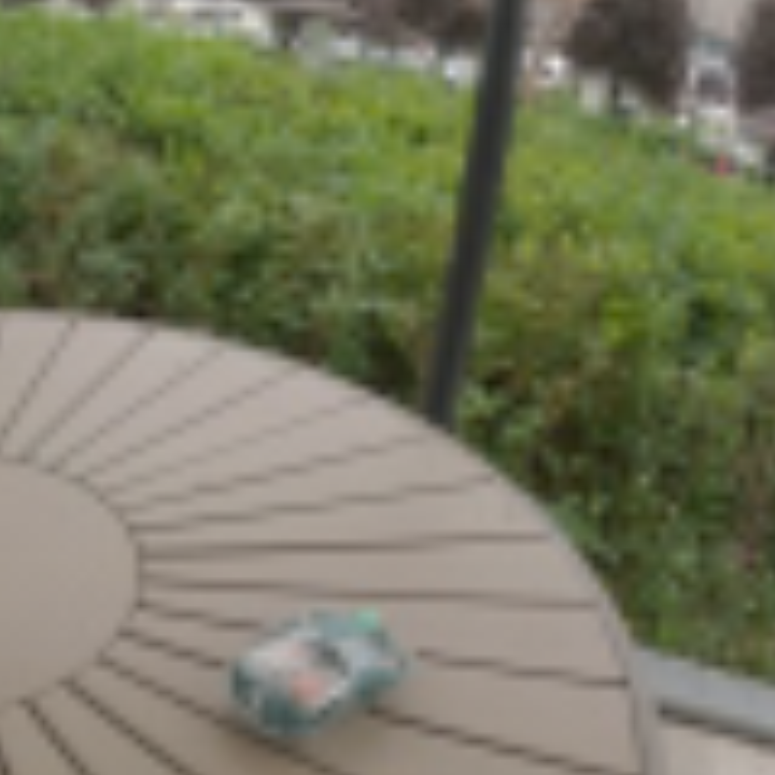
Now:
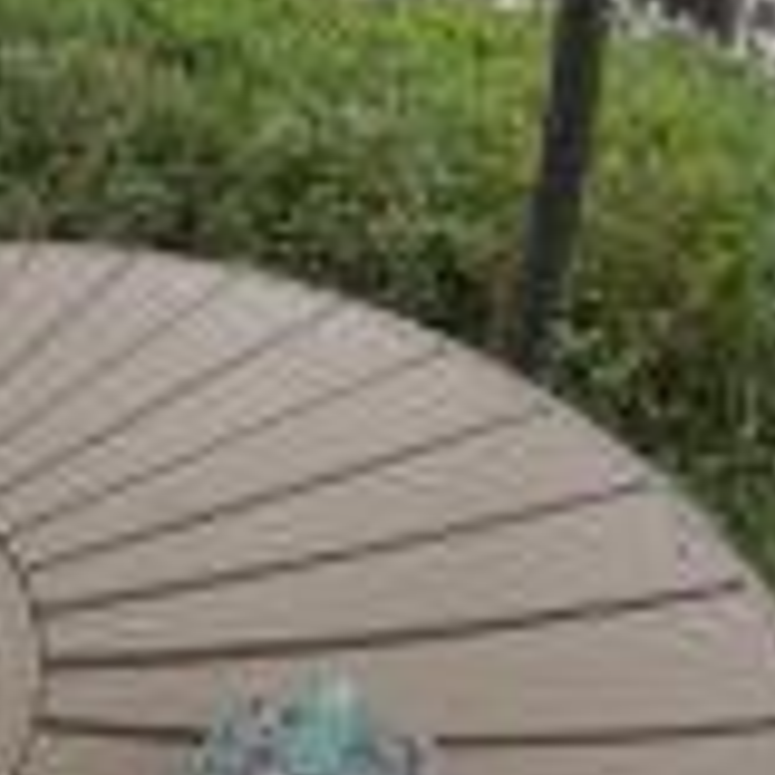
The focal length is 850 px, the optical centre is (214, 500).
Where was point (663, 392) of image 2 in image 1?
[566, 447]
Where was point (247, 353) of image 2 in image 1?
[237, 397]
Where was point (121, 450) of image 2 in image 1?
[167, 451]
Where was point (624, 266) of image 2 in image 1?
[535, 338]
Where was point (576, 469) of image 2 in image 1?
[450, 471]
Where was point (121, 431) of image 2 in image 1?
[165, 441]
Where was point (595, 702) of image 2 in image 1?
[451, 585]
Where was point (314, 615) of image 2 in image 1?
[291, 538]
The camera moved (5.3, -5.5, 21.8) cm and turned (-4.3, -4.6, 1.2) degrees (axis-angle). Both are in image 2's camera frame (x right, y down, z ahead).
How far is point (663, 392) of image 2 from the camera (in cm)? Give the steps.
Same point in image 1: (566, 447)
Lens distortion: too large to triangulate
Depth ≈ 146.0 cm
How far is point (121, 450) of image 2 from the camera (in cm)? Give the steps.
Same point in image 1: (167, 451)
Lens distortion: small
Without the rotation = (167, 451) rotated by (4.3, 4.6, -1.2) degrees = (234, 387)
Parallax in x = 234 - 121 = 113 px
Pixels from centre = 234 - 214 = 20 px
Depth = (focal length * move right - pixels from centre * move ahead) / parallax = (850 * 5.3 - 20 * 21.8) / 113 = (4505 - 436) / 113 = 4069 / 113 = 36.0 cm
